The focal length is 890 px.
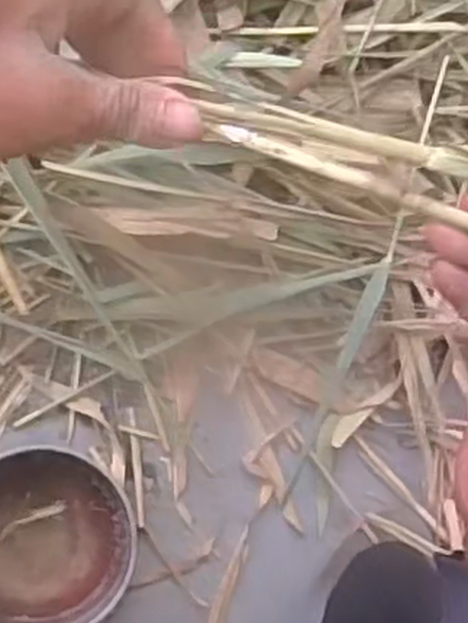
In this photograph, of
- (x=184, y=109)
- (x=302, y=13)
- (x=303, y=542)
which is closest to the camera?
(x=184, y=109)

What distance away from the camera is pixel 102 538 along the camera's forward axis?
0.790m

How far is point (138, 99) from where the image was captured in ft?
1.090

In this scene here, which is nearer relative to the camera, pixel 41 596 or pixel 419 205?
pixel 419 205

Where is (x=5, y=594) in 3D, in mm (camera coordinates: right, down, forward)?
(-200, 247, 749)

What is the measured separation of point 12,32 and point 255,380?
58.5cm

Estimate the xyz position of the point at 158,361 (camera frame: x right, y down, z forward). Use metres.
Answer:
(-0.072, 0.048, 0.840)

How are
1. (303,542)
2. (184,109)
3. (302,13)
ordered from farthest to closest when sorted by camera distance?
(303,542)
(302,13)
(184,109)

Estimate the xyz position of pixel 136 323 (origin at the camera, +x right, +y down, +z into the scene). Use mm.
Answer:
(-93, 12, 838)

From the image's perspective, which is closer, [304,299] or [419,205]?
[419,205]

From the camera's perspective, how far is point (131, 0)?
34.3 cm

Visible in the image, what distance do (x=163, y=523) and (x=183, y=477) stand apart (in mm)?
47

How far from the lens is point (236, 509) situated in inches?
32.99

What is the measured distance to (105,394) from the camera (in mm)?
822

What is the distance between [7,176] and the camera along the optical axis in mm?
722

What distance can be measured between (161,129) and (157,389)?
1.720 ft

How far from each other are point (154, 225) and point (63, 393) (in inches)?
7.19

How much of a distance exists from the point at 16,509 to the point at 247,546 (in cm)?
22.3

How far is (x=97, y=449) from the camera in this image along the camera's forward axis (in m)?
0.819

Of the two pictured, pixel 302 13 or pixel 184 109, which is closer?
pixel 184 109

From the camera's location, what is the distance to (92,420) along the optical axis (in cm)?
81.9

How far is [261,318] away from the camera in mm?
855

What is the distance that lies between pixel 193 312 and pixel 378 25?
0.298m
